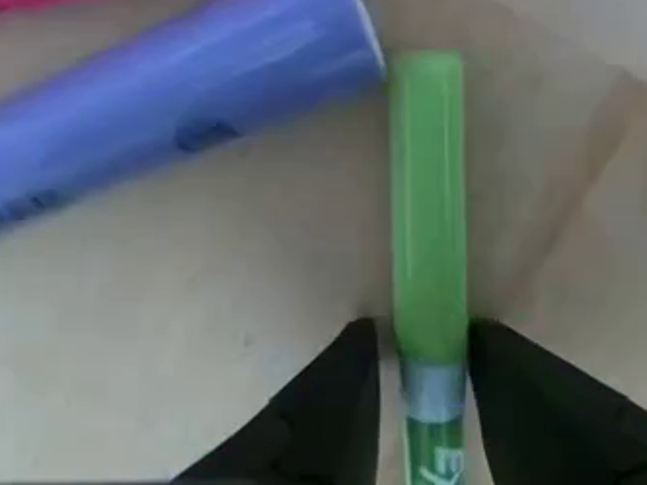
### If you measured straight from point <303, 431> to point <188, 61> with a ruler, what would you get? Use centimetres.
~4.7 centimetres

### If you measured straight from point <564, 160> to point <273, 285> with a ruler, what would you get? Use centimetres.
~5.2 centimetres

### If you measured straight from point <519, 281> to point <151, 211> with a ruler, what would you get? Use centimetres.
~6.3 centimetres

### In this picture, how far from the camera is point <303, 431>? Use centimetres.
~6.8 centimetres

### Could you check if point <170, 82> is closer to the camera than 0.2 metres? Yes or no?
yes

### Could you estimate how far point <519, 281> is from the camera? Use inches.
~4.1 inches

